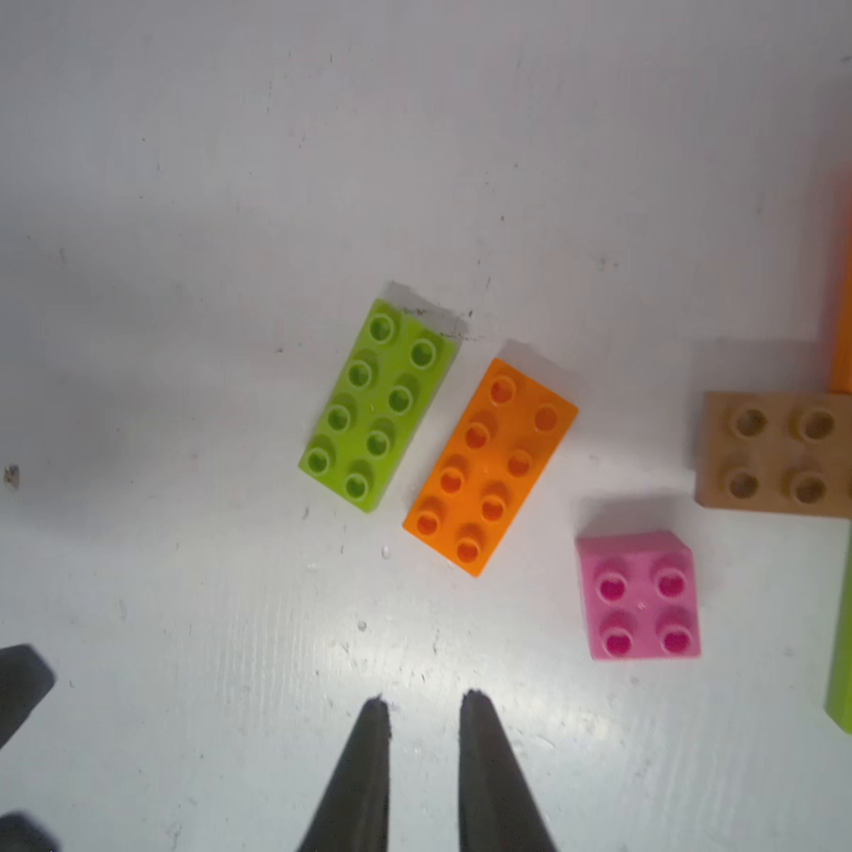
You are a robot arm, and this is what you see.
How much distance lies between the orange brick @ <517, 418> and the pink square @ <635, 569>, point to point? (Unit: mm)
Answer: 54 millimeters
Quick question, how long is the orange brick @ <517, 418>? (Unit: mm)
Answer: 62 millimeters
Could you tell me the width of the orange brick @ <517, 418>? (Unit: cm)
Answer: 3 centimeters
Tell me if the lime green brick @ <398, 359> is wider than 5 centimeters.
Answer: no
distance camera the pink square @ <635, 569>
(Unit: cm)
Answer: 14 centimeters
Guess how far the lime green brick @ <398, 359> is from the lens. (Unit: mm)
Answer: 160 millimeters
